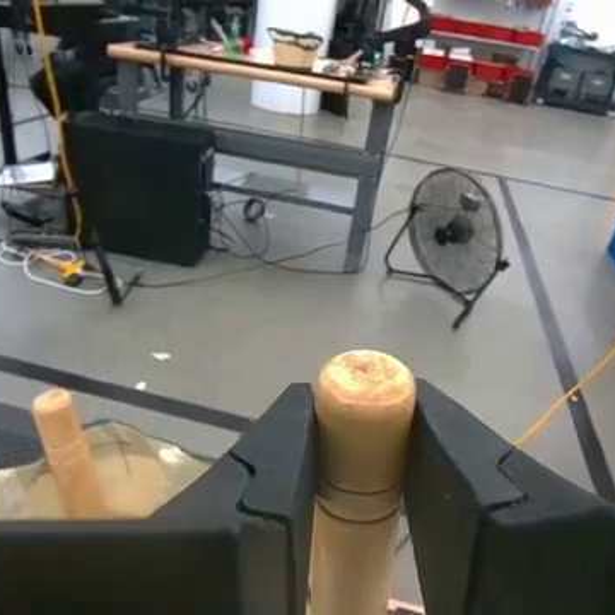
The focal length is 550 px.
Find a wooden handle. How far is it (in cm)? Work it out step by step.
Location: (67, 450)
Opposite edges: (50, 464), (90, 450)
Apparent size = √((90 - 50)² + (464 - 450)²) = 42 px
True size ≈ 1.7 cm
Distance = focal length × true size / apparent size = 550 × 1.7 / 42 = 22.3 cm
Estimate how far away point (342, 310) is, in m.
2.36
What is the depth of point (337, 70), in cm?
242.8
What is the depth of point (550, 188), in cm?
428.0
